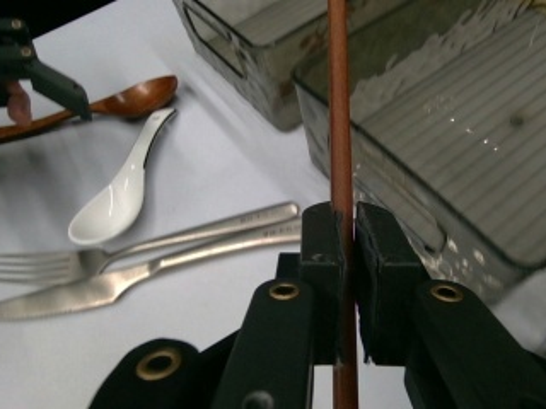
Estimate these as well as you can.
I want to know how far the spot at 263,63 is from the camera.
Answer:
It's 22.8 centimeters away.
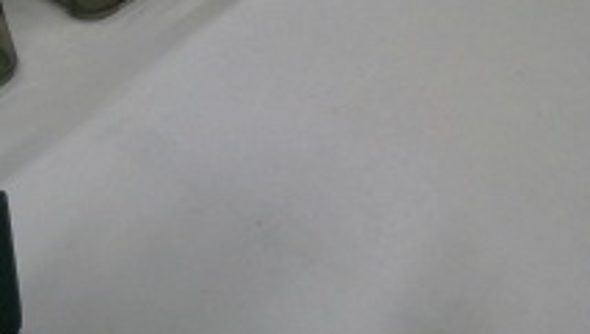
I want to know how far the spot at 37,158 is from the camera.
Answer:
It's 17.1 centimeters away.
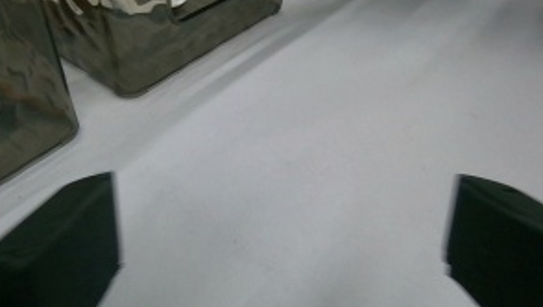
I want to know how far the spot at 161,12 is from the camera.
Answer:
It's 20.2 centimeters away.
